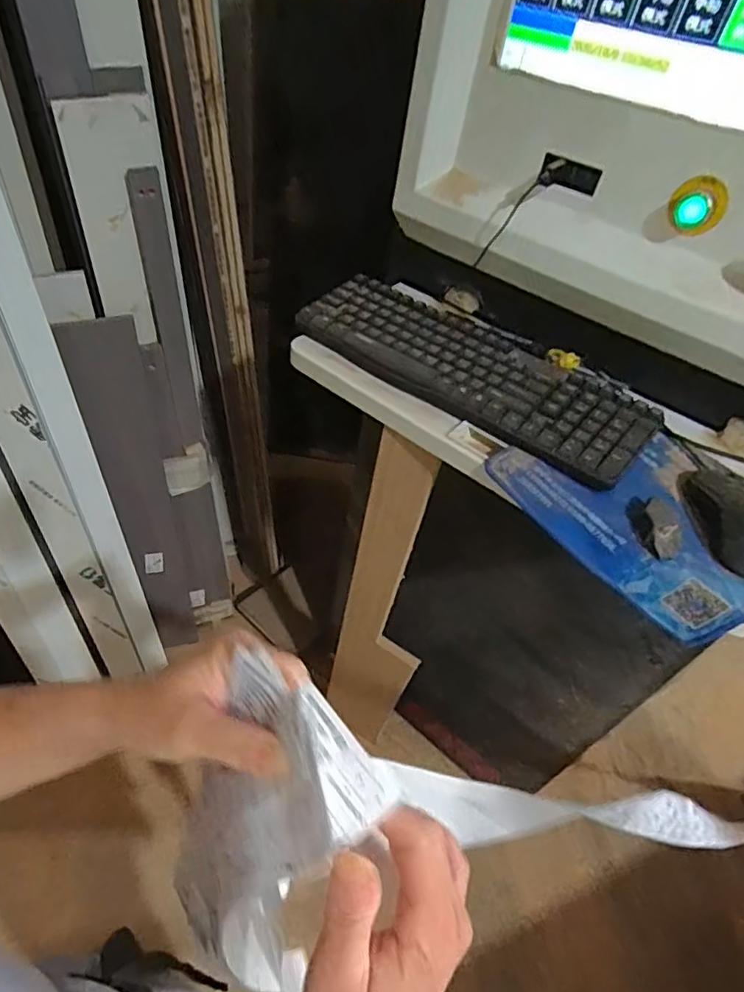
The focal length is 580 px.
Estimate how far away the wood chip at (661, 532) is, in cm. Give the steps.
Endpoints: (660, 498), (663, 560)
Real size ≈ 5.2 cm
Size in pixels = √((663 − 660)² + (560 − 498)²) = 62 px
Depth = focal length × real size / size in pixels = 580 × 5.2 / 62 = 48.6 cm
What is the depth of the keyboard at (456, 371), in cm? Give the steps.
Endpoints: (326, 292), (639, 454)
Real size ≈ 37.4 cm
Size in pixels = √((639 − 326)² + (454 − 292)²) = 352 px
Depth = focal length × real size / size in pixels = 580 × 37.4 / 352 = 61.6 cm
